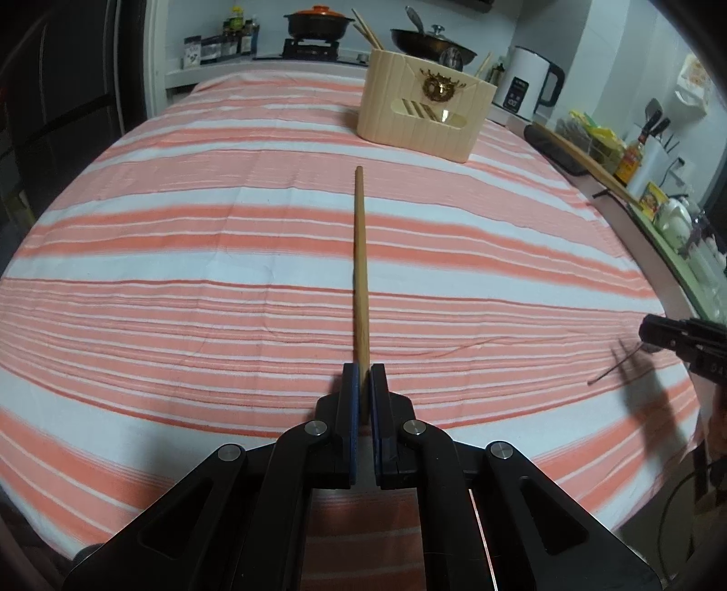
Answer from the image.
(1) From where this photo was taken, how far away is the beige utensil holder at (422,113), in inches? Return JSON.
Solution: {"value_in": 11.2}
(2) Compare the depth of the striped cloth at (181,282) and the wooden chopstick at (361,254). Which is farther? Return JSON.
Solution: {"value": "wooden chopstick"}
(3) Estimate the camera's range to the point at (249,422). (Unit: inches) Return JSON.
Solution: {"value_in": 4.2}
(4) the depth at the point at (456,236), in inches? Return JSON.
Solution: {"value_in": 8.6}
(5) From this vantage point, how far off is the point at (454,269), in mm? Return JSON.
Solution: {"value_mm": 192}
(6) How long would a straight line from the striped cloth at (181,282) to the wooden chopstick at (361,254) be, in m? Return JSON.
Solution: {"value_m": 0.115}
